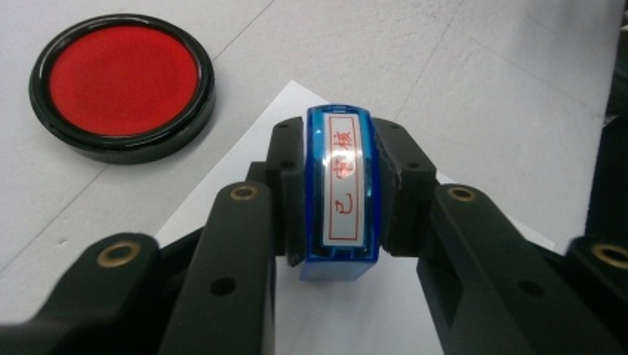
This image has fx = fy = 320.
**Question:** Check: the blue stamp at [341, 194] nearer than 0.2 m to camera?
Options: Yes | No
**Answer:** Yes

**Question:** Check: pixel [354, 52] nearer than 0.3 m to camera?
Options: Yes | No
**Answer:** Yes

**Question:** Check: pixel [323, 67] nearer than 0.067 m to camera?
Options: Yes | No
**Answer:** No

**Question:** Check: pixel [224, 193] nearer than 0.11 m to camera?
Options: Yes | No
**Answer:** Yes

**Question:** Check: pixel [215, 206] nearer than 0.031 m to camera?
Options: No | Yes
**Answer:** No

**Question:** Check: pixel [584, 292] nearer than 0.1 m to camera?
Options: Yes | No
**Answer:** Yes

